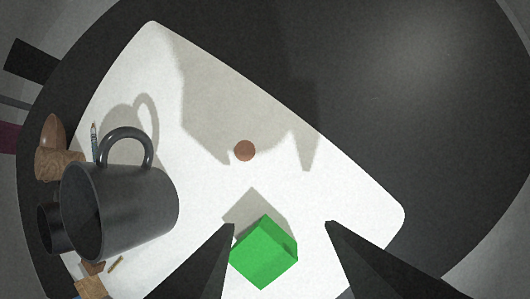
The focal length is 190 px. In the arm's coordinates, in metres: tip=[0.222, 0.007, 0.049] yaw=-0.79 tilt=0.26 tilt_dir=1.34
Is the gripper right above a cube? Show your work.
Cube: pixel (263, 253)
Going straight down, the gripper lands at: (284, 208)
Offset right in the picture ~ -0.013 m
Offset up in the picture ~ -0.028 m
Picture right, in the arm's axes = (cos(yaw), sin(yaw)) = (cos(-0.79), sin(-0.79)) = (0.704, -0.710)
Picture up, in the arm's axes = (-sin(yaw), cos(yaw)) = (0.710, 0.704)
Move = offset right * picture right + offset up * picture up = -0.013 * (0.704, -0.710) + (-0.028) * (0.710, 0.704) = (-0.029, -0.010) m
Target = tip + move = (0.222, 0.007) + (-0.029, -0.010) = (0.193, -0.003) m
Distance to move = sqrt((-0.029)**2 + (-0.010)**2) = 0.031 m
Lined up (within 0.02 m)? 0.031 >= 0.02, so no
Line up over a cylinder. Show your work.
Cylinder: pixel (54, 162)
Going straight down, the gripper lands at: (284, 208)
Offset right in the picture ~ -0.301 m
Offset up in the picture ~ 0.037 m
Picture right, in the arm's axes = (cos(yaw), sin(yaw)) = (cos(-0.79), sin(-0.79)) = (0.704, -0.710)
Picture up, in the arm's axes = (-sin(yaw), cos(yaw)) = (0.710, 0.704)
Move = offset right * picture right + offset up * picture up = -0.301 * (0.704, -0.710) + 0.037 * (0.710, 0.704) = (-0.186, 0.240) m
Target = tip + move = (0.222, 0.007) + (-0.186, 0.240) = (0.036, 0.247) m
Distance to move = sqrt((-0.186)**2 + 0.240**2) = 0.304 m
Lined up before the move (within 0.02 m)? 0.304 >= 0.02, so no
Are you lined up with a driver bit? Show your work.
Driver bit: pixel (115, 264)
Going straight down, the gripper lands at: (284, 208)
Offset right in the picture ~ -0.236 m
Offset up in the picture ~ -0.107 m
Picture right, in the arm's axes = (cos(yaw), sin(yaw)) = (cos(-0.79), sin(-0.79)) = (0.704, -0.710)
Picture up, in the arm's axes = (-sin(yaw), cos(yaw)) = (0.710, 0.704)
Move = offset right * picture right + offset up * picture up = -0.236 * (0.704, -0.710) + (-0.107) * (0.710, 0.704) = (-0.242, 0.092) m
Target = tip + move = (0.222, 0.007) + (-0.242, 0.092) = (-0.020, 0.099) m
Distance to move = sqrt((-0.242)**2 + 0.092**2) = 0.259 m
Lined up (within 0.02 m)? 0.259 >= 0.02, so no
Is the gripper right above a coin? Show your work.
Coin: pixel (244, 151)
Going straight down, the gripper lands at: (284, 208)
Offset right in the picture ~ -0.036 m
Offset up in the picture ~ 0.054 m
Picture right, in the arm's axes = (cos(yaw), sin(yaw)) = (cos(-0.79), sin(-0.79)) = (0.704, -0.710)
Picture up, in the arm's axes = (-sin(yaw), cos(yaw)) = (0.710, 0.704)
Move = offset right * picture right + offset up * picture up = -0.036 * (0.704, -0.710) + 0.054 * (0.710, 0.704) = (0.013, 0.064) m
Target = tip + move = (0.222, 0.007) + (0.013, 0.064) = (0.235, 0.071) m
Distance to move = sqrt(0.013**2 + 0.064**2) = 0.065 m
Lined up (within 0.02 m)? 0.065 >= 0.02, so no
